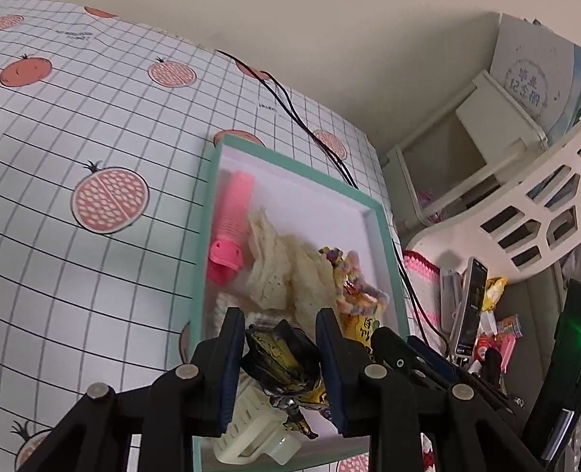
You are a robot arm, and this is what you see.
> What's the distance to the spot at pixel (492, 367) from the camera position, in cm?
37.3
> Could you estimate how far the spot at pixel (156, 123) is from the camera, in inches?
10.4
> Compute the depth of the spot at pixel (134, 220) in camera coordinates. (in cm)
20.8
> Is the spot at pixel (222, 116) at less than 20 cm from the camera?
No
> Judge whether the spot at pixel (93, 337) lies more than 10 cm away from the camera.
Yes
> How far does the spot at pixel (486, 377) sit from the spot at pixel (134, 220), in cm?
53.1
